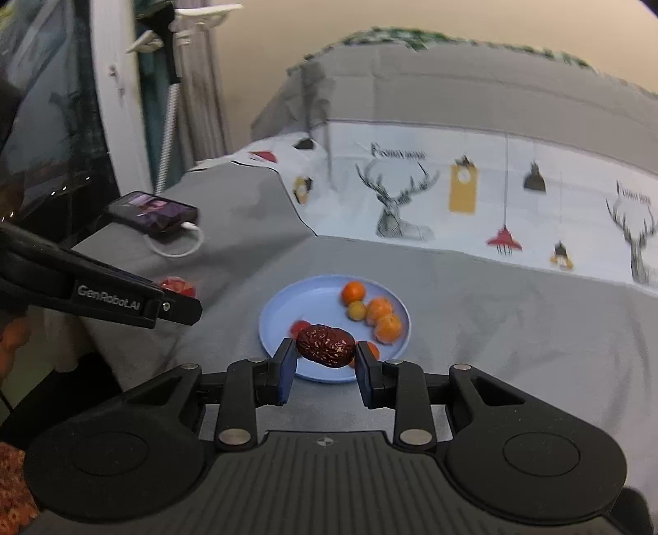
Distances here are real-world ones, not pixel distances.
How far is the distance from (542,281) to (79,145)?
2149 millimetres

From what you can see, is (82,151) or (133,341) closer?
(133,341)

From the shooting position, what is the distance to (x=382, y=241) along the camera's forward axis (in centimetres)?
61.3

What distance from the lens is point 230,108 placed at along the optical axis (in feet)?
3.26

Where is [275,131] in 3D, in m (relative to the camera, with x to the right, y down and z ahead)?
(-0.152, -0.428, 0.830)

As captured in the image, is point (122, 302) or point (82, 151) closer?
point (122, 302)

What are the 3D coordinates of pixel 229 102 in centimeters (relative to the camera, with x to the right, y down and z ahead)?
(-36.7, -65.2, 98.1)

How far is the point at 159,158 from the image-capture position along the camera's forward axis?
0.85m

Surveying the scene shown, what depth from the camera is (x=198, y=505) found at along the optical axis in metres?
0.04

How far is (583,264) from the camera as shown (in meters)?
0.47

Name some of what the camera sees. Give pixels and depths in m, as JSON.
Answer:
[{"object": "dark red date", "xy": [325, 345], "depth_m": 0.139}, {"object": "plate", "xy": [280, 313], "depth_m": 0.431}]

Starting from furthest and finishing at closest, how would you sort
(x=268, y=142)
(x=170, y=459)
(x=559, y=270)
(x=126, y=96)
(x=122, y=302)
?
1. (x=126, y=96)
2. (x=268, y=142)
3. (x=559, y=270)
4. (x=122, y=302)
5. (x=170, y=459)

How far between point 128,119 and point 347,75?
0.80 metres

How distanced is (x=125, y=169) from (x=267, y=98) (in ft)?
1.93

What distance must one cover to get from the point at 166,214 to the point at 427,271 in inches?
16.92

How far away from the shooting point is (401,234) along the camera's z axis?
620 millimetres

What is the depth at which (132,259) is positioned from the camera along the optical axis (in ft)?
1.04

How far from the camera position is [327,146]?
0.70m
